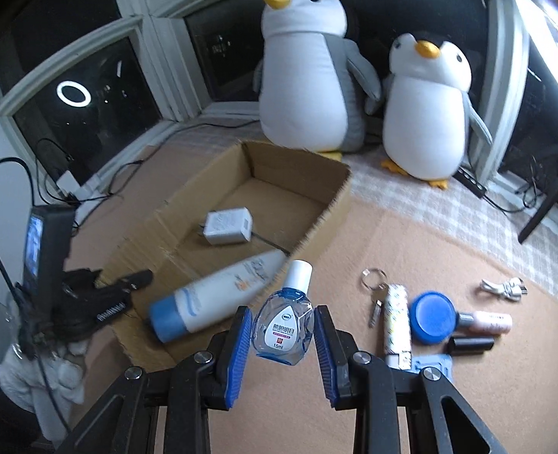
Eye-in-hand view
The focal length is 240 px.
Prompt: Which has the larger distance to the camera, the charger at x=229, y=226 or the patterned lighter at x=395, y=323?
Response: charger

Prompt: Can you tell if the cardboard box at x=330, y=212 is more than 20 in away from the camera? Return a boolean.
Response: False

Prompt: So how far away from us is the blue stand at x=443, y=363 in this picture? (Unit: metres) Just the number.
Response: 0.144

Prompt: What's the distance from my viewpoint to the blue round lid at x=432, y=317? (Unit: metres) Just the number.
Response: 0.167

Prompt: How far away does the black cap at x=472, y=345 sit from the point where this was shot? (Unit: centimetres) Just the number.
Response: 13.9

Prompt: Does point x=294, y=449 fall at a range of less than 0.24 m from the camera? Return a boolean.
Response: True

